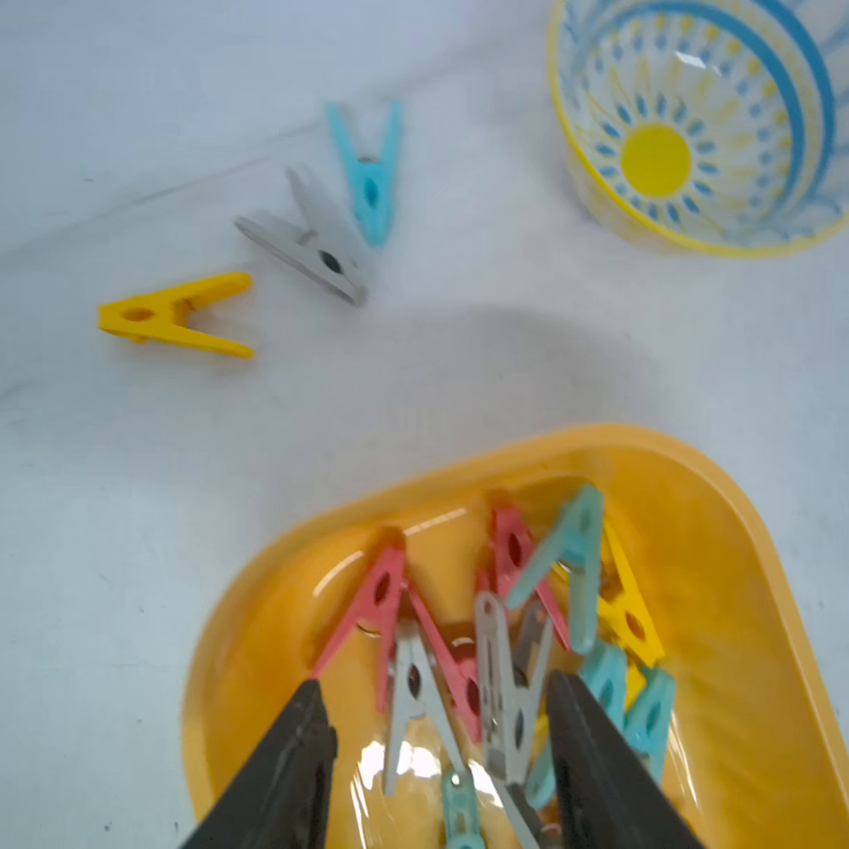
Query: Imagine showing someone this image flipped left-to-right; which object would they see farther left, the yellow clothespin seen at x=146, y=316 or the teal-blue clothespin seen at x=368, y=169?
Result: The teal-blue clothespin
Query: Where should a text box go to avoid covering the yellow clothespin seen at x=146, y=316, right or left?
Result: Right
